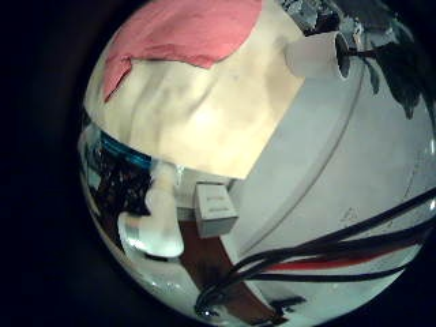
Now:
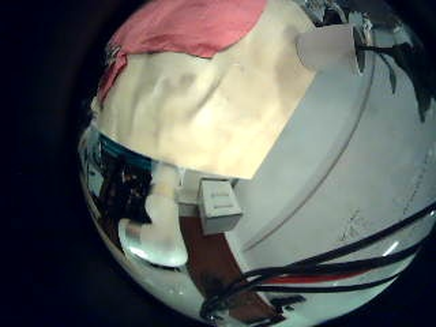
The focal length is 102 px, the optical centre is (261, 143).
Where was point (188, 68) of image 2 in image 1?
[188, 77]
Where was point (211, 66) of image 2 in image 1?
[209, 75]
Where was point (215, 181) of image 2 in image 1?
[211, 185]
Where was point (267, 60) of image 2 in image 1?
[258, 70]
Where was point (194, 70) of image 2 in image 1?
[193, 78]
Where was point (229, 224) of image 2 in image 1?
[225, 227]
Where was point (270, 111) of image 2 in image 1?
[261, 115]
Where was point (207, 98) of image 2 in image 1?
[205, 104]
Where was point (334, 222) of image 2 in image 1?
[328, 221]
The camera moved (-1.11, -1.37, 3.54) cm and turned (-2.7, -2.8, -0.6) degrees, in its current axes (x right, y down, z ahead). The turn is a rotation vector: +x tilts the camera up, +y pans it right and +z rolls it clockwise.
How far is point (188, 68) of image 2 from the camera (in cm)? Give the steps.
Match in image 1: (188, 77)
Lens distortion: too large to triangulate
Depth ≈ 17.7 cm
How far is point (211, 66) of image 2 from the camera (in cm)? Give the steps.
Match in image 1: (209, 75)
Lens distortion: too large to triangulate
Depth ≈ 20.2 cm
